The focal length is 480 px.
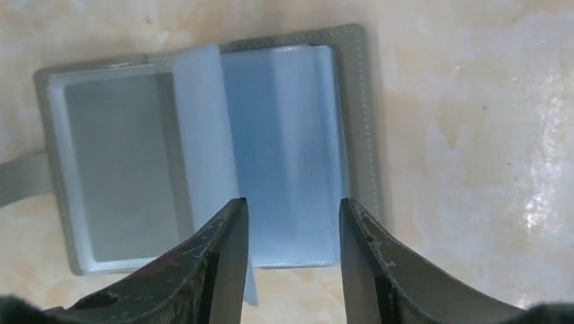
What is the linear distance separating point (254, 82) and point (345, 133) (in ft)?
0.149

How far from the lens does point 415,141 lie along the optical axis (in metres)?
0.202

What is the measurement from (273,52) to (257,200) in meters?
0.065

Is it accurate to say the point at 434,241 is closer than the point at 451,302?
No

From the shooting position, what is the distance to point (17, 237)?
262mm

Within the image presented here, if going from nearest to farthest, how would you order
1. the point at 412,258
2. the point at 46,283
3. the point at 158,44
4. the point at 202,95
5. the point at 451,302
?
the point at 451,302
the point at 412,258
the point at 202,95
the point at 158,44
the point at 46,283

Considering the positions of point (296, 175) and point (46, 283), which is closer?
point (296, 175)

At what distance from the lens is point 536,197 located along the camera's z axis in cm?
19.4

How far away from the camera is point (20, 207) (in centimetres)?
25.8

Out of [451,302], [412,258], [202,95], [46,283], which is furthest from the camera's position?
[46,283]

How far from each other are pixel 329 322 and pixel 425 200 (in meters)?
0.075

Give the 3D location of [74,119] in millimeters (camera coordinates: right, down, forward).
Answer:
(-103, -21, 234)

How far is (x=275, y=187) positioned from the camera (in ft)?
0.685

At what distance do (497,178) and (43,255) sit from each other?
0.761ft

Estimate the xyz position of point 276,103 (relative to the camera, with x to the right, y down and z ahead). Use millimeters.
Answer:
(-4, -25, 202)

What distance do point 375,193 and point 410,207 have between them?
1.6cm

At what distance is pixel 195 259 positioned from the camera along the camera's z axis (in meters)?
0.094

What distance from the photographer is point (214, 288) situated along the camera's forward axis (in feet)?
0.287

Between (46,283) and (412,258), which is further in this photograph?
(46,283)

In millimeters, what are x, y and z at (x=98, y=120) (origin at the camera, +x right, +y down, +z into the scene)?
(-89, -20, 228)

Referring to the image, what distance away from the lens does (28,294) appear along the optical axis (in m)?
0.268

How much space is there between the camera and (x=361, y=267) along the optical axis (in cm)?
9.6

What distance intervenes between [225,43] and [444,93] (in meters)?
0.098
